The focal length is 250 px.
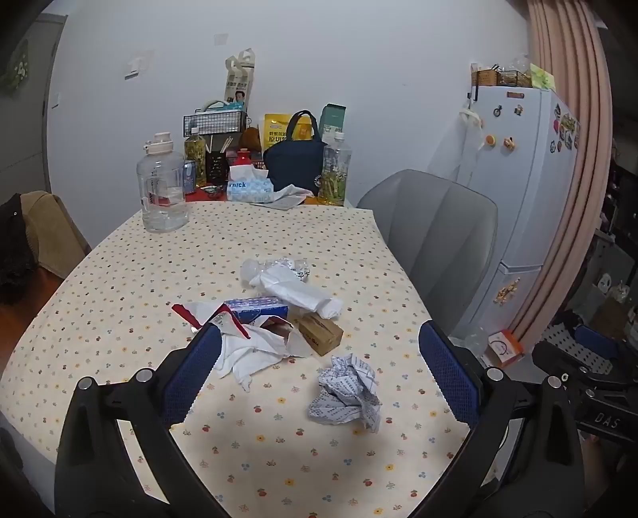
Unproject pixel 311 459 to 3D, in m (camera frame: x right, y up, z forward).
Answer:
(-0.006, -0.178, 0.159)

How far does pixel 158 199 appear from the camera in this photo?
44.9cm

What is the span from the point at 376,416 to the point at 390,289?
24.9 centimetres

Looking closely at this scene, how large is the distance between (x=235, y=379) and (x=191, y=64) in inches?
48.97

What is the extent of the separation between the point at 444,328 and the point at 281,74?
1.151m

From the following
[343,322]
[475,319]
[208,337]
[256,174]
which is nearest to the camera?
[208,337]

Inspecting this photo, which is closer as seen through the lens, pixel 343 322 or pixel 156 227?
pixel 343 322

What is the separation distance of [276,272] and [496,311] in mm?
1237

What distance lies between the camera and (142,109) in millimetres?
807

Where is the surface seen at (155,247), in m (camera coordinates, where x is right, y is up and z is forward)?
(-0.337, 0.017, 0.428)

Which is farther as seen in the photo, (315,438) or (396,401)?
(396,401)

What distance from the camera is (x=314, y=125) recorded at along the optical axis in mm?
820

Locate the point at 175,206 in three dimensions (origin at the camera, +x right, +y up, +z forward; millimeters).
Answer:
(-324, 111, 482)

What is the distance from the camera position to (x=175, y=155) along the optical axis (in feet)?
1.472

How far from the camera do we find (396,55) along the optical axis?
852 mm

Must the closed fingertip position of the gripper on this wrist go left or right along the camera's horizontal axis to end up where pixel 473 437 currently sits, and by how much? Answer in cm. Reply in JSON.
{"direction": "right", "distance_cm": 3.9}

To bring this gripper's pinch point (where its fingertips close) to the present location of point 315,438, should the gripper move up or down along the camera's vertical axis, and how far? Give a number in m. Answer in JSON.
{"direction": "down", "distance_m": 0.133}

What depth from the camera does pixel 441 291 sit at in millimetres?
622

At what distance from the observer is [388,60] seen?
0.868 m

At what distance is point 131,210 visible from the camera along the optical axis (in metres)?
1.043

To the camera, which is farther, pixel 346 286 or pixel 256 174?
pixel 256 174

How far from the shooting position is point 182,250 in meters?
0.431

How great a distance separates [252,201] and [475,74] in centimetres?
136.1

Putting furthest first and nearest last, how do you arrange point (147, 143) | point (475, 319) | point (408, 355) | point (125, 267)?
point (475, 319), point (147, 143), point (125, 267), point (408, 355)

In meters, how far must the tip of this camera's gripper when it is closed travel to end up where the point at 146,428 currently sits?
0.102

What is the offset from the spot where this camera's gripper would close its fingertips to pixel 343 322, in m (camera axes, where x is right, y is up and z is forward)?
(0.034, -0.056, 0.193)

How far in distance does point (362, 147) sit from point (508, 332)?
4.616ft
